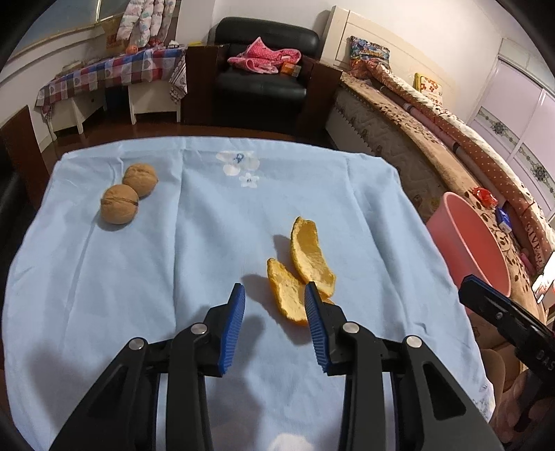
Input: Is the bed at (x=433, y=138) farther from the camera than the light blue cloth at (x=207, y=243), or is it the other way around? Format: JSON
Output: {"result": "bed"}
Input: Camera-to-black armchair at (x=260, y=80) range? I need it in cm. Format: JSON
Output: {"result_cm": 100.6}
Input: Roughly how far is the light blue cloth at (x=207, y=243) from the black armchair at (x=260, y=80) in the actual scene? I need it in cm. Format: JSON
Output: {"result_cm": 123.9}
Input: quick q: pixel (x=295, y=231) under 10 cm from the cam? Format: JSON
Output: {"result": false}
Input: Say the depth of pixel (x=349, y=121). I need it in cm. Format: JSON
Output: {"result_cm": 100.0}
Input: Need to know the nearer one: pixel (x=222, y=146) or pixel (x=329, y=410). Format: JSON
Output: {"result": "pixel (x=329, y=410)"}
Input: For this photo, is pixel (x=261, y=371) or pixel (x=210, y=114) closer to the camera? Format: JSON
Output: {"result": "pixel (x=261, y=371)"}
